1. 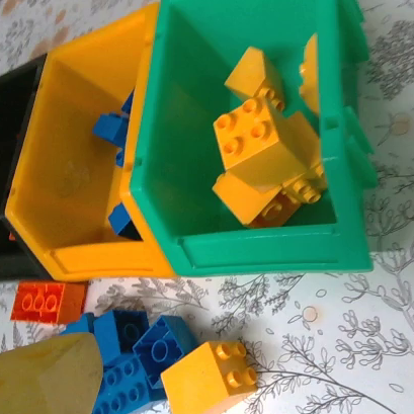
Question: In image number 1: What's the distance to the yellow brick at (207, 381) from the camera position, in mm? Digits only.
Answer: 214

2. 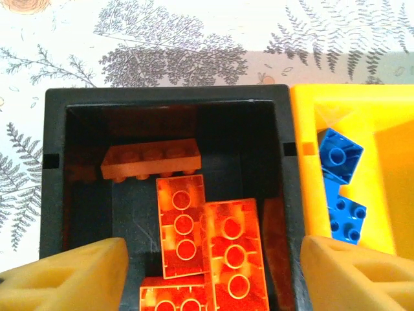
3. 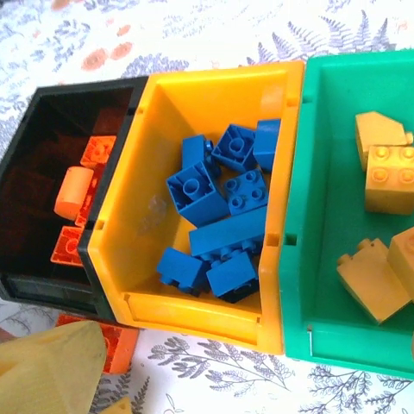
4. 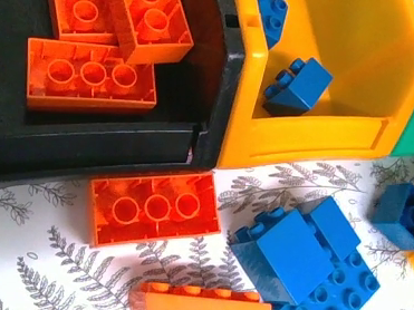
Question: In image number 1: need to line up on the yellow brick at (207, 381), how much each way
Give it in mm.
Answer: 32 left, 109 down

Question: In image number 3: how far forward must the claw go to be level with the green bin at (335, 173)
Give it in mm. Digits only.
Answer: 175

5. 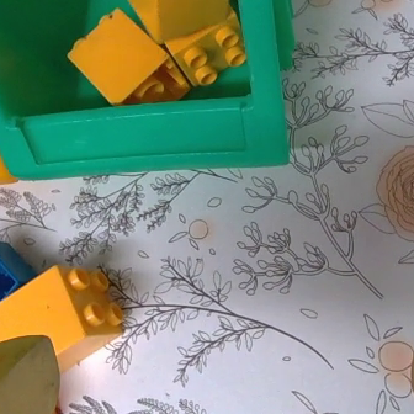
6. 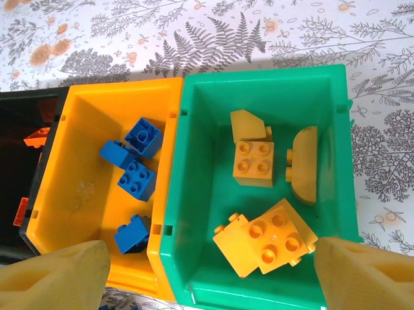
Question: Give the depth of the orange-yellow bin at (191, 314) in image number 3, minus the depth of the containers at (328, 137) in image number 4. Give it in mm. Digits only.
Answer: -38

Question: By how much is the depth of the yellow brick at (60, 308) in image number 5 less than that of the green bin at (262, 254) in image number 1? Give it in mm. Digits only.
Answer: 28

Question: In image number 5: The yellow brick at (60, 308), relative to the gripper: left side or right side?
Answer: left

